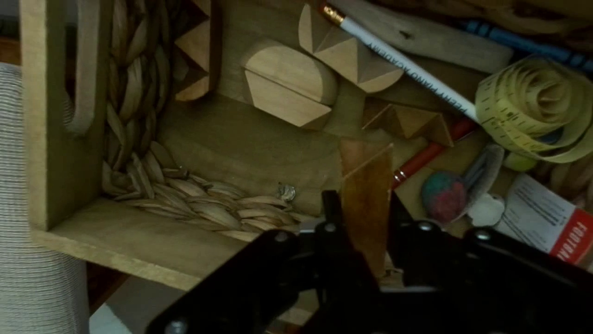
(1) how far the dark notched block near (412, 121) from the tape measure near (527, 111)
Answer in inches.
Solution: 2.5
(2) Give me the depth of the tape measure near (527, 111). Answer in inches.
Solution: 7.4
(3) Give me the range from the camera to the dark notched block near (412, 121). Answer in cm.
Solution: 22.7
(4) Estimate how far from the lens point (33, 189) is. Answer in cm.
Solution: 17.0
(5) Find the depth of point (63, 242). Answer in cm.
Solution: 18.3
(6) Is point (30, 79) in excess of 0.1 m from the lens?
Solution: yes
